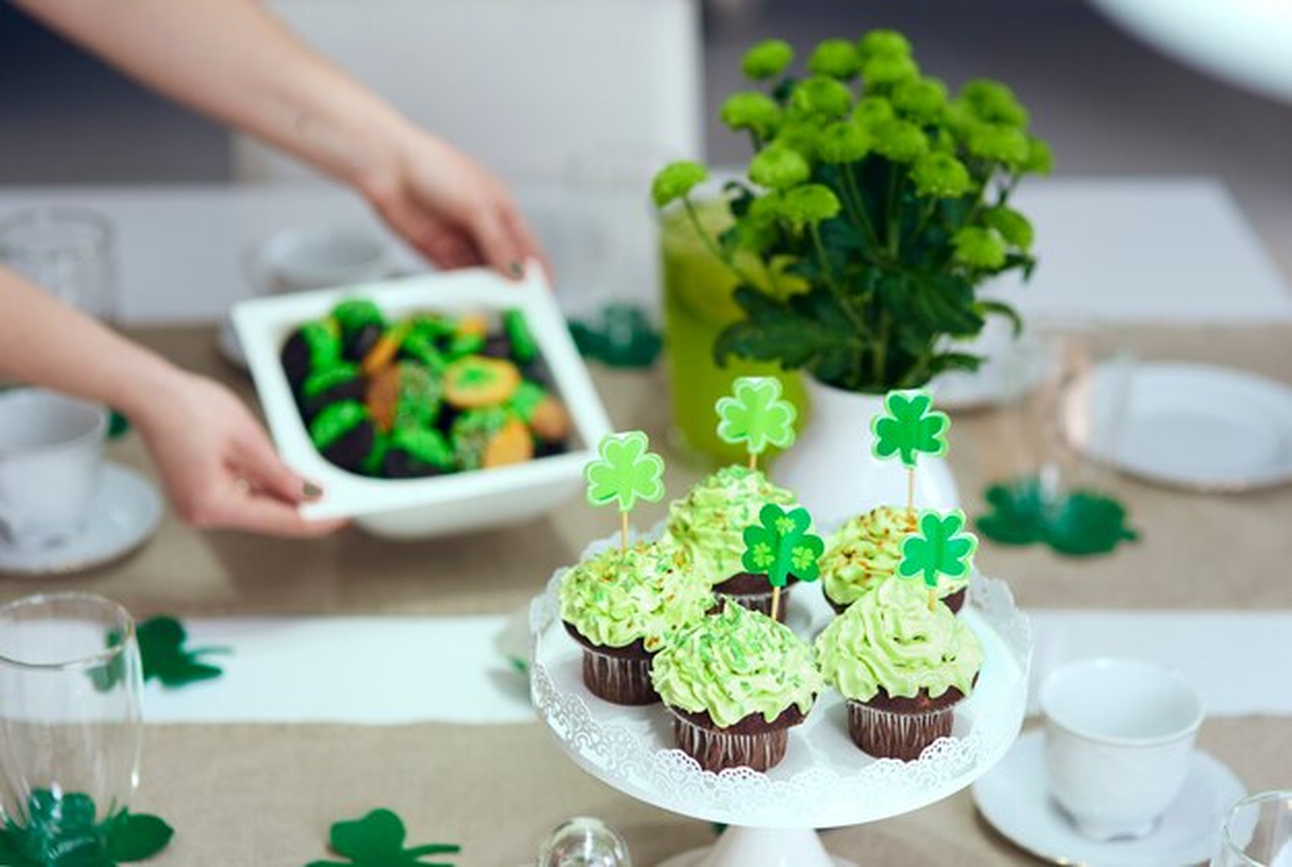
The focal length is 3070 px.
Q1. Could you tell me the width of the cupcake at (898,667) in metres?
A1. 0.08

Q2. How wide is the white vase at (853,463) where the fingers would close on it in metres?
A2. 0.10

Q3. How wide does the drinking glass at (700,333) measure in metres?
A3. 0.09

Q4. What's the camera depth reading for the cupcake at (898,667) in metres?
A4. 1.53

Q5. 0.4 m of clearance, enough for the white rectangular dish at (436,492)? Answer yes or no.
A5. Yes.

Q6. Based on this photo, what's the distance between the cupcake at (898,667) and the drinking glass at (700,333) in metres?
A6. 0.52

